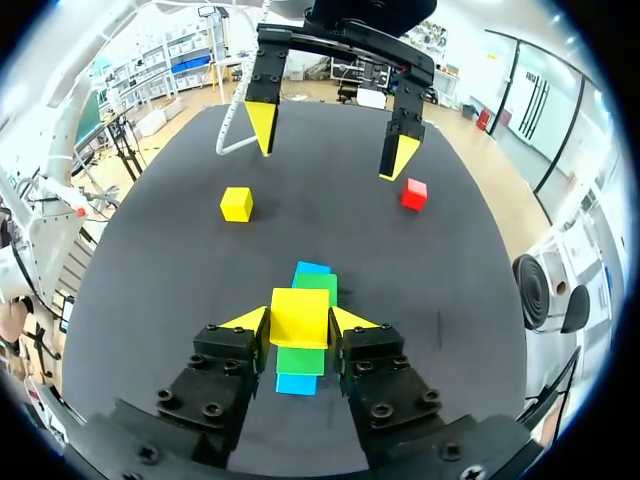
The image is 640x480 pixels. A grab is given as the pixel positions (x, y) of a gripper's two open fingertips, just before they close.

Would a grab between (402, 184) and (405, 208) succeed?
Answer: Yes

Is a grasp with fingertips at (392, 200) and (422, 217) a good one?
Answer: No

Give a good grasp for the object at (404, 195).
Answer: [[395, 193], [427, 203]]

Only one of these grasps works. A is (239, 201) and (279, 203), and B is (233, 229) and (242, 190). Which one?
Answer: B

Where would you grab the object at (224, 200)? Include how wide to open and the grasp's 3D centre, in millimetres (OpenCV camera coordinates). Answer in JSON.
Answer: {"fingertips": [[214, 206], [264, 216]], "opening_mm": 71, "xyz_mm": [-84, -26, 252]}

